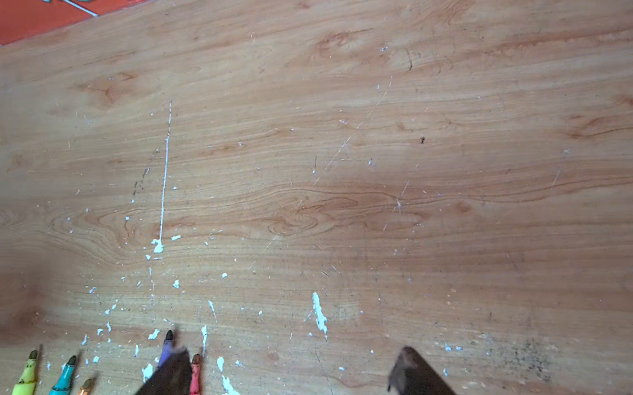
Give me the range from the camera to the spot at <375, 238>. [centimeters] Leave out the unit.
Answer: 24.0
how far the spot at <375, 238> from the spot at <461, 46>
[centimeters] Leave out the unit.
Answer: 18.9
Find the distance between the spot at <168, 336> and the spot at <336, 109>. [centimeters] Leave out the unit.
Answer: 24.7
